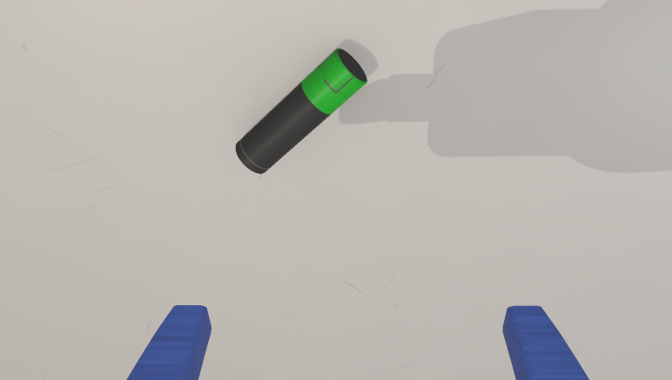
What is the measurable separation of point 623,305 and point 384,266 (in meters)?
0.112

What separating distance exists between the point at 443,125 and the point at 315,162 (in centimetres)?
4.8

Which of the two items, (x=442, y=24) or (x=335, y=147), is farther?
(x=335, y=147)

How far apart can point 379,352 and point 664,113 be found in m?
0.162

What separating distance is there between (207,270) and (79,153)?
7.1cm

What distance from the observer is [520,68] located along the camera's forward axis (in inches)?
7.13

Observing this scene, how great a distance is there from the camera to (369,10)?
170 millimetres

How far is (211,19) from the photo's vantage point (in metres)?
0.173

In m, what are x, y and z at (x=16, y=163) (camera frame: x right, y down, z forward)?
(-0.119, -0.010, 0.207)

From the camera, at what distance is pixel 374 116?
193 millimetres

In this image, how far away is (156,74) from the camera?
0.605 feet

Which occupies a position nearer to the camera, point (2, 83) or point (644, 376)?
point (2, 83)

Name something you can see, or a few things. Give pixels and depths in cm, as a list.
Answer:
- battery (301, 111): 17.6 cm

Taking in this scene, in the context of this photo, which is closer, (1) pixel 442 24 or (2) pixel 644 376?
(1) pixel 442 24

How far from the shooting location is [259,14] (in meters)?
0.172

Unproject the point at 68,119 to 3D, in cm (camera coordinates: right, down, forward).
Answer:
(-9.4, -2.5, 19.5)

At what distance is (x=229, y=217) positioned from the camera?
8.69 inches

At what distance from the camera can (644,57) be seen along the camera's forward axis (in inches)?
7.01
